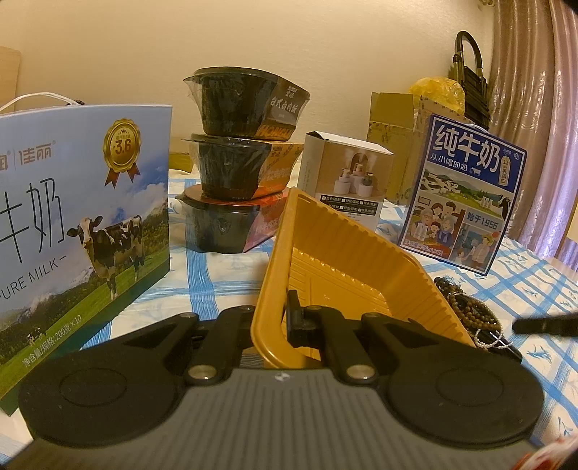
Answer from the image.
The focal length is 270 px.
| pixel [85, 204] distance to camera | 6.7 inches. |
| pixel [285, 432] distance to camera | 1.6 inches. |
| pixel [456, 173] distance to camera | 17.1 inches. |
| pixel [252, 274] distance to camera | 13.7 inches. |
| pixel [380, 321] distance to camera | 3.4 inches. |
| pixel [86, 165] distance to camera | 6.4 inches. |
